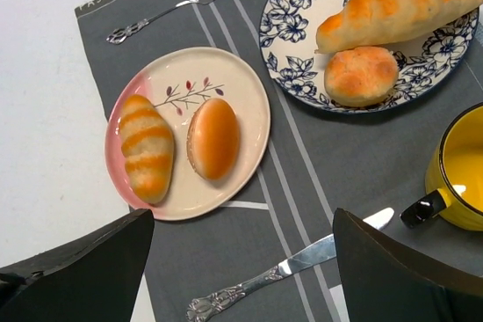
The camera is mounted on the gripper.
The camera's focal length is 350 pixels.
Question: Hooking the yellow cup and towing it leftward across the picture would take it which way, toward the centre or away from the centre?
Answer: toward the centre

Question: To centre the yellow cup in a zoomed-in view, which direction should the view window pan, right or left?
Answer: right

